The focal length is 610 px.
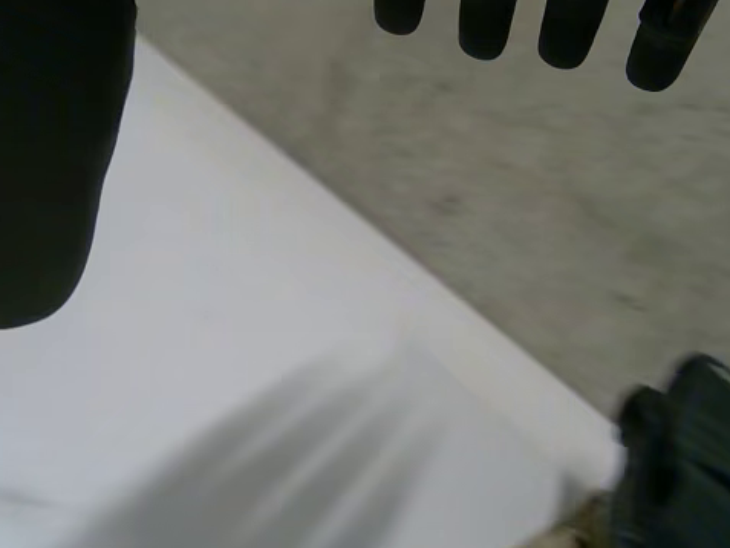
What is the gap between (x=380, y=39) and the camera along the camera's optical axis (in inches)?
25.40

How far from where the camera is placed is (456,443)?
40.2 centimetres

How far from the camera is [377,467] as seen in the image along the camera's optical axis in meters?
0.332

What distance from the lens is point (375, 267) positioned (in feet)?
1.900

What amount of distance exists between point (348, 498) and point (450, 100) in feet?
1.480

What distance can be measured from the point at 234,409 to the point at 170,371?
0.037 m

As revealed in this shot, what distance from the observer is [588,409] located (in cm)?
61.3

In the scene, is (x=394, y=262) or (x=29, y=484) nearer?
(x=29, y=484)

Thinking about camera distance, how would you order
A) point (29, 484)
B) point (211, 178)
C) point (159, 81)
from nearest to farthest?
point (29, 484) → point (211, 178) → point (159, 81)

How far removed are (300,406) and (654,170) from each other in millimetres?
423

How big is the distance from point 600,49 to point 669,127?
98 millimetres

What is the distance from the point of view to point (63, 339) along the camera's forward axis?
0.277m

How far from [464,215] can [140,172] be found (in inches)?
13.18

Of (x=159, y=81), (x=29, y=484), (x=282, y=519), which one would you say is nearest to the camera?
(x=29, y=484)

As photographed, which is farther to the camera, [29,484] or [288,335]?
[288,335]

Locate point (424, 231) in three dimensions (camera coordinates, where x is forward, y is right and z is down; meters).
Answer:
(0.664, 0.066, -0.046)

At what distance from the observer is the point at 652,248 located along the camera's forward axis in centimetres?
57.8

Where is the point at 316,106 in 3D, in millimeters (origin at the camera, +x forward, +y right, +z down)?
(688, -56, -191)

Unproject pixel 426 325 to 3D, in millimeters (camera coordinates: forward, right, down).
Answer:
(539, 55, 46)

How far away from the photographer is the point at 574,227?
602 millimetres

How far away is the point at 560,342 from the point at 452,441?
273 millimetres

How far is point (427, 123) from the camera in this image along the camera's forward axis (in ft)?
2.107
